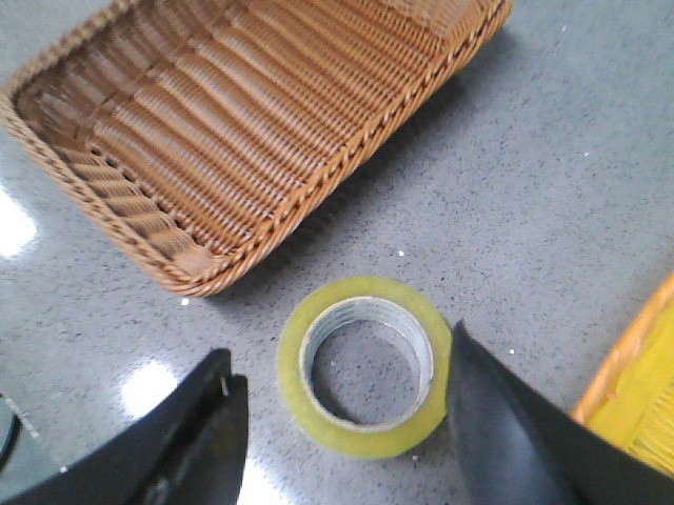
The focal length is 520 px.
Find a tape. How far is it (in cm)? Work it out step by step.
Pixel: (382, 300)
Edges: (357, 457), (368, 276)
Size in the image = sqrt((368 - 357)**2 + (457 - 276)**2) = 181 px
Actual size ~ 10.7 cm
Distance = focal length * actual size / size in the image = 520 * 10.7 / 181 = 30.7 cm
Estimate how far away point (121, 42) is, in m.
0.424
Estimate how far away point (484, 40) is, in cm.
37.8
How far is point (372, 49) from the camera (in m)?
0.451
